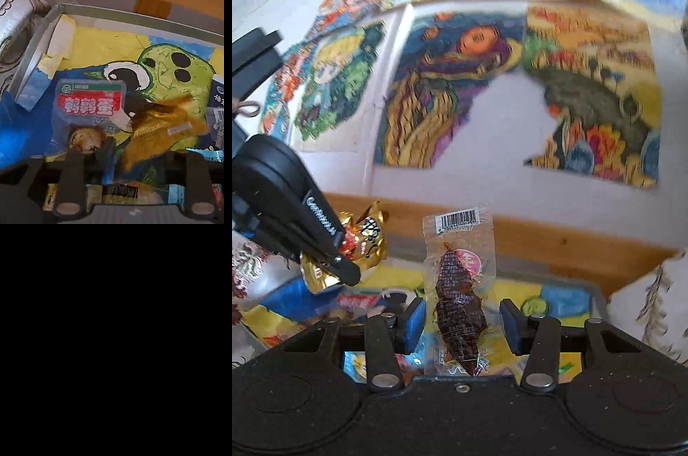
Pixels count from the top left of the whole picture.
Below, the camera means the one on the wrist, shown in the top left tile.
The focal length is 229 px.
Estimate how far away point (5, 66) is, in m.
0.21
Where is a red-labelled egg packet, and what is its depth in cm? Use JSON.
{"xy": [89, 106], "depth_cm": 20.5}
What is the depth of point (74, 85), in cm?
21.7
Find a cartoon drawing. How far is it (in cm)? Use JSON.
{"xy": [164, 69], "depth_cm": 26.3}
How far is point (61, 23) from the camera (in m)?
0.25
